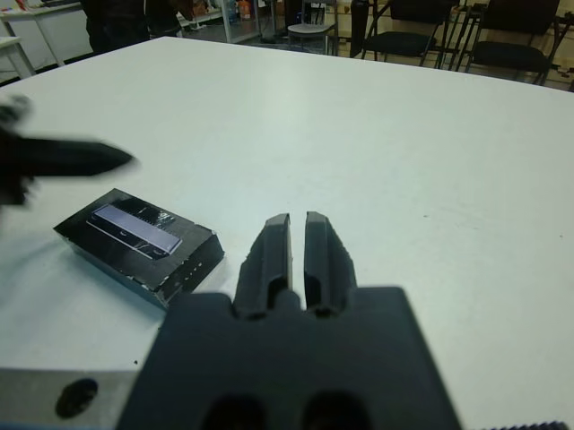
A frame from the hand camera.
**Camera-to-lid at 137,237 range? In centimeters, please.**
18

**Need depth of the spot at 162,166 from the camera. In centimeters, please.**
29

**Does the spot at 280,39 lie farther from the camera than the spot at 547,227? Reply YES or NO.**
YES

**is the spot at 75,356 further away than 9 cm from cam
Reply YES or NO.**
YES

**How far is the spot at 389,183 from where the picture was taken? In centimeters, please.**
26

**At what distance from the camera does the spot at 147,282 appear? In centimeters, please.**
16

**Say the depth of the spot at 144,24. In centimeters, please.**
176

